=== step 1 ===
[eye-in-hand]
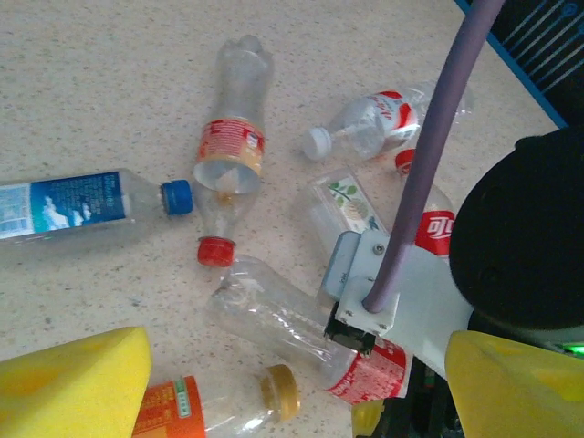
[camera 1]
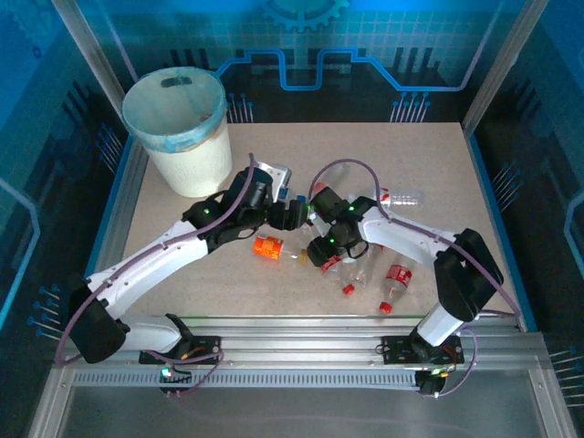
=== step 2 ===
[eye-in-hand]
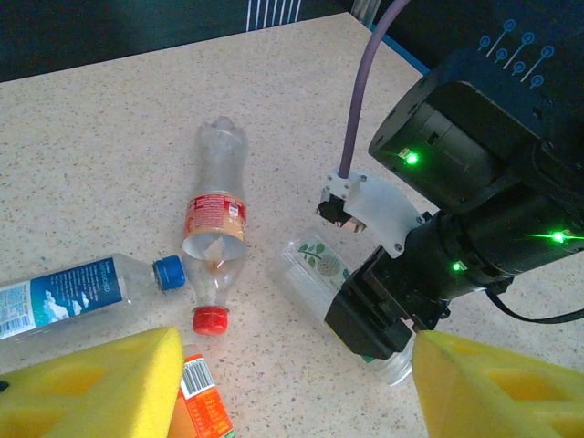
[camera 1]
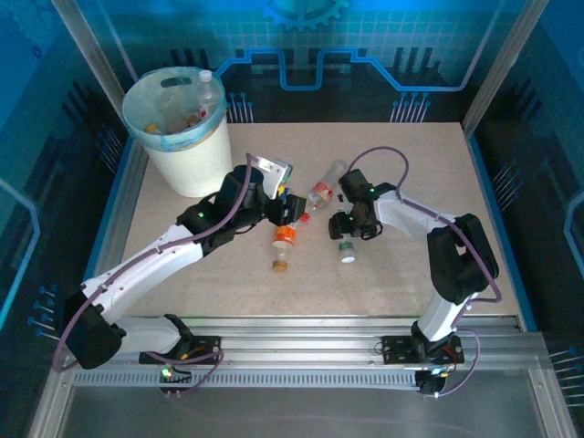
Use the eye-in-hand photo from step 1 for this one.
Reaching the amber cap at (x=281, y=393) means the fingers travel 1.1 centimeters left, 16.2 centimeters down and 10.8 centimeters forward.
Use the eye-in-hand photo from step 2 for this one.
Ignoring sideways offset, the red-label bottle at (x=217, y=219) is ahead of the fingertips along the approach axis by 23.0 centimeters.
